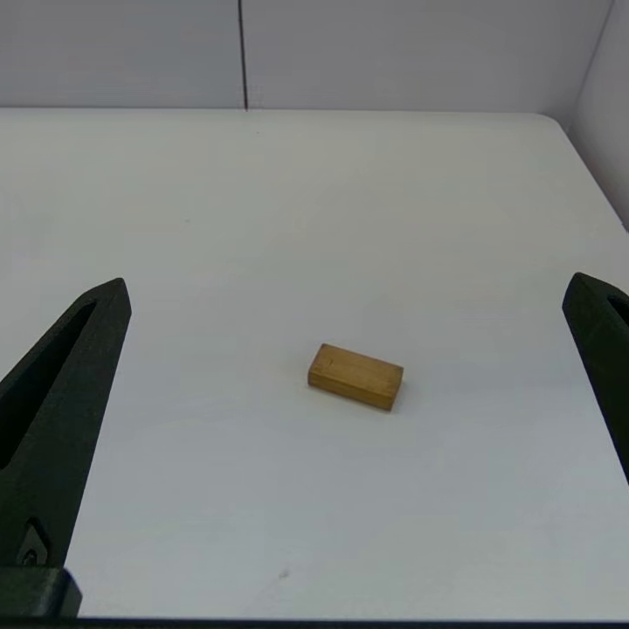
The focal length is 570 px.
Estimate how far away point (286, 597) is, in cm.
28.2
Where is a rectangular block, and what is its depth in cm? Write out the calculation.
Position in the image: (355, 376)
Edges: (311, 362), (399, 390)
Apparent span = √((399 - 311)² + (390 - 362)²) = 92 px
Real span ≈ 5.7 cm
Depth = focal length × real span / apparent span = 570 × 5.7 / 92 = 35.3 cm
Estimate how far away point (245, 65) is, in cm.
62.9
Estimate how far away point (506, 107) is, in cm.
65.0
